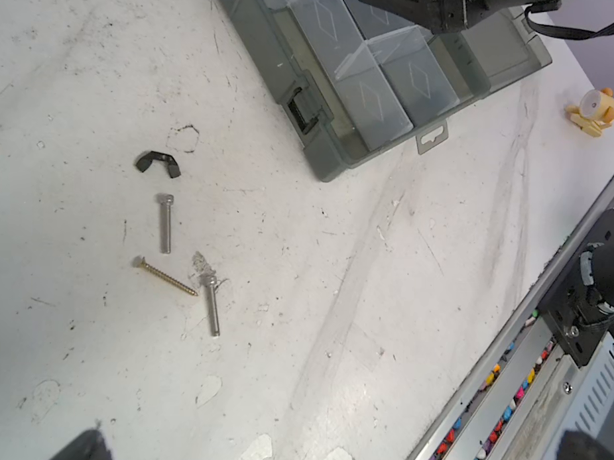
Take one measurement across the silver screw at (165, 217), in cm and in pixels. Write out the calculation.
Actual span ≈ 3.5 cm
Edge pixels: (165, 194), (165, 253)
Span in pixels = 253 − 194 = 59 px
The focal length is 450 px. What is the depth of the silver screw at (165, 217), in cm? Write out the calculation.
Depth = focal length × actual span / span in pixels = 450 × 3.5 / 59 = 26.7 cm
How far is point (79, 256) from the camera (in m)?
0.259
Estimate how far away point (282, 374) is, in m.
0.295
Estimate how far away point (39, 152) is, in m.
0.265
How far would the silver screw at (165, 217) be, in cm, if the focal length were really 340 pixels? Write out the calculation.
Depth = focal length × actual span / span in pixels = 340 × 3.5 / 59 = 20.2 cm
